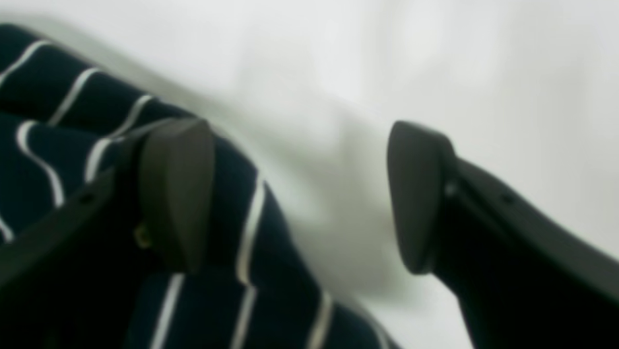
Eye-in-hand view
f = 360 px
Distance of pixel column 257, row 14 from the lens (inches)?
5.8 inches
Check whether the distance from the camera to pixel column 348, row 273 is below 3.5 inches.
no
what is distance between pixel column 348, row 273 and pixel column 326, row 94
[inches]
2.7 inches
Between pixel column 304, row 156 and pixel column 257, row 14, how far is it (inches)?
2.5 inches
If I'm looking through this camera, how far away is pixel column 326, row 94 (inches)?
5.6 inches
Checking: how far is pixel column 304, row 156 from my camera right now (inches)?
5.6 inches
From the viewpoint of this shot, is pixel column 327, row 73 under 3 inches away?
no
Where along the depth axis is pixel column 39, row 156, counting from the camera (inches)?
5.0 inches
